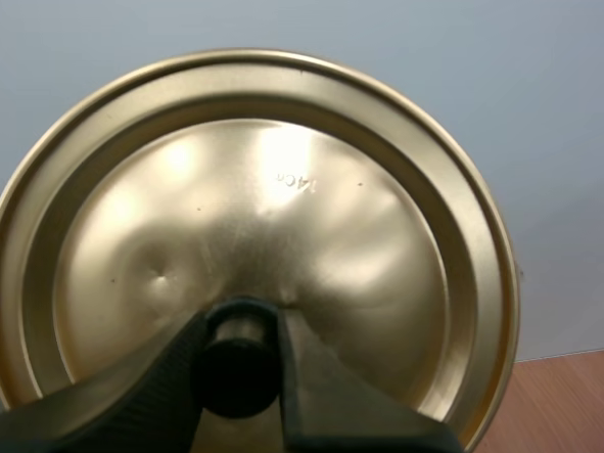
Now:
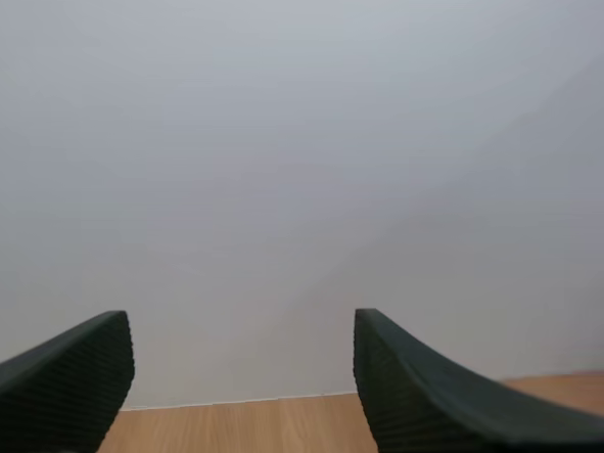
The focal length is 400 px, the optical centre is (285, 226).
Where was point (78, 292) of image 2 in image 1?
hidden
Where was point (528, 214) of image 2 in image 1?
out of view
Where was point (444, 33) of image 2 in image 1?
out of view
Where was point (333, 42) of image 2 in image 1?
[488, 37]
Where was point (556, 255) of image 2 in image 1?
out of view
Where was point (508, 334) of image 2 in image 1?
out of view
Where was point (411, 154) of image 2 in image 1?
[562, 160]
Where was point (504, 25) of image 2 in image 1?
out of view
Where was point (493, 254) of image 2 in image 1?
out of view
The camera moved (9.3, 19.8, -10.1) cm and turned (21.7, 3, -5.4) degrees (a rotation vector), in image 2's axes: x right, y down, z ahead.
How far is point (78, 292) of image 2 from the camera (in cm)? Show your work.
Same point in image 1: hidden, so can't triangulate
Depth by eye ≈ 49.7 cm
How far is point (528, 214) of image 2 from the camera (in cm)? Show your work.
Same point in image 1: out of view, so can't triangulate
Depth by eye ≈ 52.9 cm
